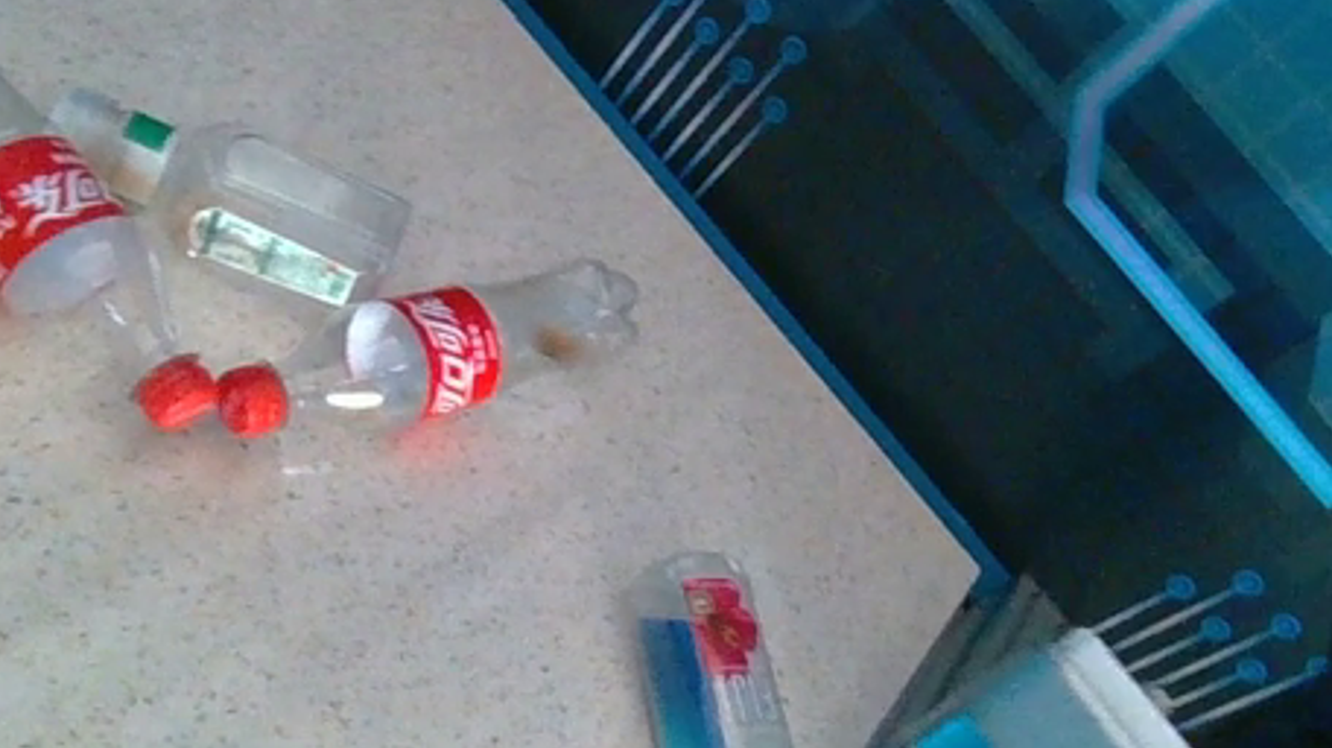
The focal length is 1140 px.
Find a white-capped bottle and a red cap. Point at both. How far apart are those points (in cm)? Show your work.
White-capped bottle: pixel (296, 226), depth ~ 53.7 cm
Red cap: pixel (252, 398), depth ~ 48.4 cm
Difference across the image ~ 8.2 cm
Depth difference = 53.7 - 48.4 = 5.3 cm
Total distance = sqrt(difference across the image**2 + depth difference**2) = sqrt(8.2**2 + 5.3**2) = 9.8 cm
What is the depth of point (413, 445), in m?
0.572
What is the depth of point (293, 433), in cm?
53.5
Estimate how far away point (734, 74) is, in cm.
79.4
